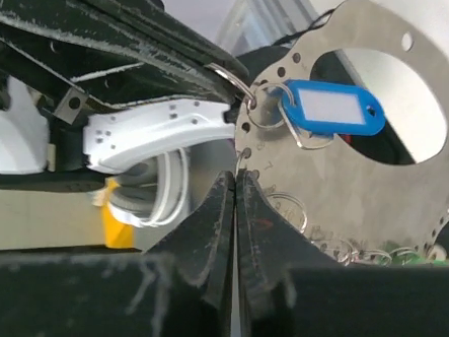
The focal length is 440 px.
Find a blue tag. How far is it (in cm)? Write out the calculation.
Position in the image: (332, 109)
Edges: (331, 135), (335, 83)
Apparent size = sqrt((335 - 331)**2 + (135 - 83)**2) = 52 px
True size ~ 2.2 cm
Depth = focal length * true size / apparent size = 440 * 2.2 / 52 = 18.6 cm
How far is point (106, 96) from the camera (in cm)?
20.5
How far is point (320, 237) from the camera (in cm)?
19.9
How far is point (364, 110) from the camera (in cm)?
18.5
